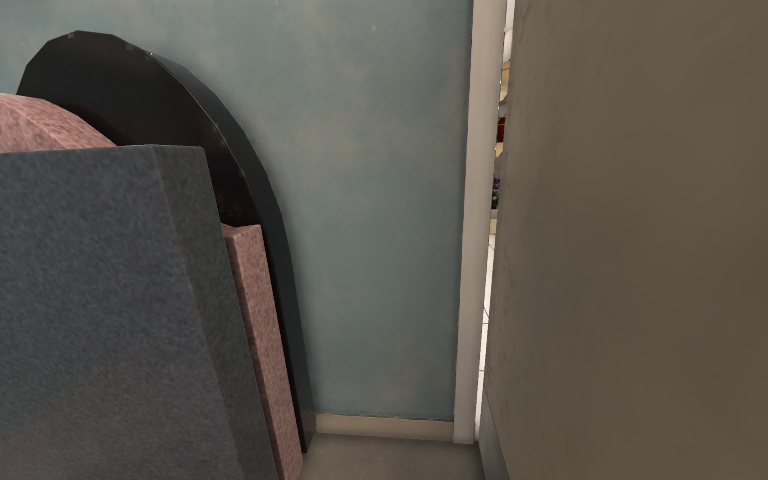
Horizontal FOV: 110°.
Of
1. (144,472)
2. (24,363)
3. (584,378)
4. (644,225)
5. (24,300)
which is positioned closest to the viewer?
(644,225)

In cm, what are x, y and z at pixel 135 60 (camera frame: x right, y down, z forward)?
(-41.7, -30.1, 45.4)

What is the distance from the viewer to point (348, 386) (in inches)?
29.86

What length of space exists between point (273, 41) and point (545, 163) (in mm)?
537

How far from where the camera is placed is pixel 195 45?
0.537 m

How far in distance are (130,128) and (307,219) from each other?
13.72 inches

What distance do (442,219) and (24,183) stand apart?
61.5 cm

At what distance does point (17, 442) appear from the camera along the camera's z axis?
470mm

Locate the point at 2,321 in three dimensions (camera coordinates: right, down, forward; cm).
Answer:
(-54.6, 11.7, 38.7)

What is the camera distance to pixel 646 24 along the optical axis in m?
0.191

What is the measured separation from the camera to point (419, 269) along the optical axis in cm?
63.3

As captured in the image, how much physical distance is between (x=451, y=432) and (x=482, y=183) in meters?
0.691

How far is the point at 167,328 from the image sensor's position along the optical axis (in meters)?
0.361

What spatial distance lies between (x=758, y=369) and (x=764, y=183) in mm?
87

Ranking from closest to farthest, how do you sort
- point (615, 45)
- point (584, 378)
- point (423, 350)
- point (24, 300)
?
point (615, 45)
point (584, 378)
point (24, 300)
point (423, 350)

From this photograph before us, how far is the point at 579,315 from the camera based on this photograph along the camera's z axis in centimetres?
27.3

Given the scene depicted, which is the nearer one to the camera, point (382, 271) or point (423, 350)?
point (382, 271)

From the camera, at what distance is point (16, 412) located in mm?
446

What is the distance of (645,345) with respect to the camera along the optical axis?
192 mm

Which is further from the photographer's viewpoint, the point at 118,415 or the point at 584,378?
the point at 118,415

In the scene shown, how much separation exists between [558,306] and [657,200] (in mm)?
169

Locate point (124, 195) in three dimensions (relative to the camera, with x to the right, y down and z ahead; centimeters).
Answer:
(-29.7, -5.1, 30.9)

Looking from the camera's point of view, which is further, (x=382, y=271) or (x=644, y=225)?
(x=382, y=271)
